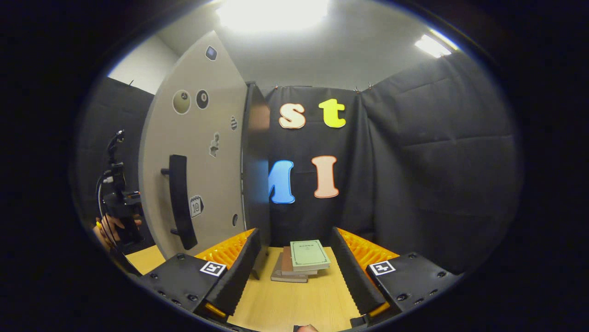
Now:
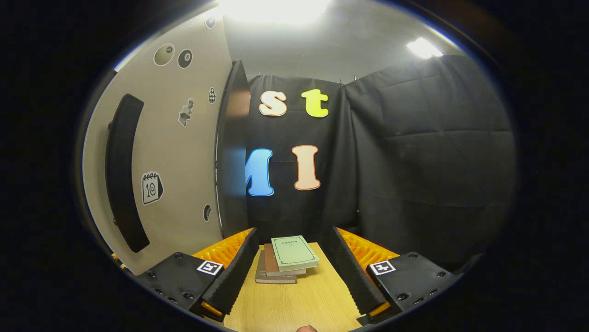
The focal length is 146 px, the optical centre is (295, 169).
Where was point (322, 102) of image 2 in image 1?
[339, 112]
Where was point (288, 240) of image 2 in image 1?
[305, 244]
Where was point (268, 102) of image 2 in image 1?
[287, 115]
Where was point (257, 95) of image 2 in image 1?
[276, 108]
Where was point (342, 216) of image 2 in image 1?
[359, 223]
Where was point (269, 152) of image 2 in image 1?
[291, 163]
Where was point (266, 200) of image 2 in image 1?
[287, 207]
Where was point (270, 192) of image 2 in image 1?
[292, 199]
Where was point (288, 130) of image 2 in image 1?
[308, 142]
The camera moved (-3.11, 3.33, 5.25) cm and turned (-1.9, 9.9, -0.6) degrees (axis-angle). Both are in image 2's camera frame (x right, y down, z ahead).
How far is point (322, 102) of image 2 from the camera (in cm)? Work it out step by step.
Match in image 1: (339, 112)
Lens distortion: too large to triangulate
Depth ≈ 85.7 cm
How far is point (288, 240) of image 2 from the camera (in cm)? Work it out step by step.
Match in image 1: (305, 244)
Lens distortion: too large to triangulate
Depth ≈ 58.3 cm
